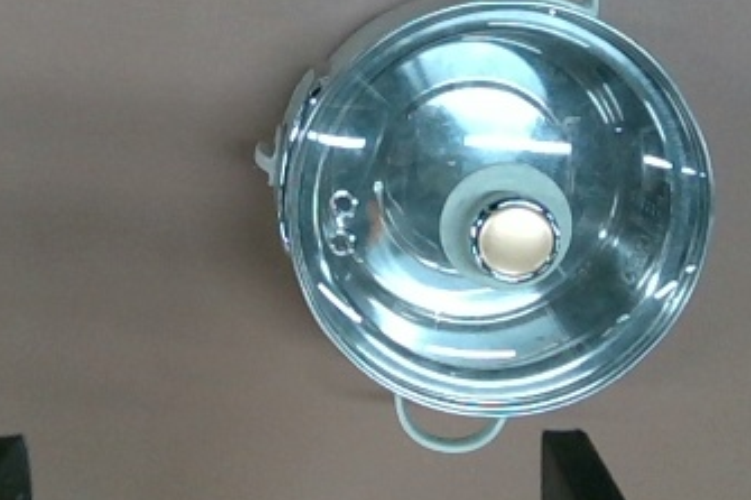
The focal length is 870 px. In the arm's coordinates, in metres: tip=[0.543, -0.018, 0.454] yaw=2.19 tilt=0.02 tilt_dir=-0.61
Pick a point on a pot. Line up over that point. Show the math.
Pot: pixel (489, 171)
Where the gripper would land: (333, 160)
Offset right in the picture ≈ 0.085 m
Offset up in the picture ≈ 0.000 m
Picture right, in the arm's axes = (cos(yaw), sin(yaw)) = (cos(2.19), sin(2.19)) = (-0.580, 0.814)
Picture up, in the arm's axes = (-sin(yaw), cos(yaw)) = (-0.814, -0.580)
Move = offset right * picture right + offset up * picture up = 0.085 * (-0.580, 0.814) + 0.000 * (-0.814, -0.580) = (-0.049, 0.069) m
Target = tip + move = (0.543, -0.018) + (-0.049, 0.069) = (0.494, 0.051) m
Length of the move = sqrt((-0.049)^2 + 0.069^2) = 0.085 m
Lined up before the move (within 0.02 m)? 0.085 >= 0.02, so no
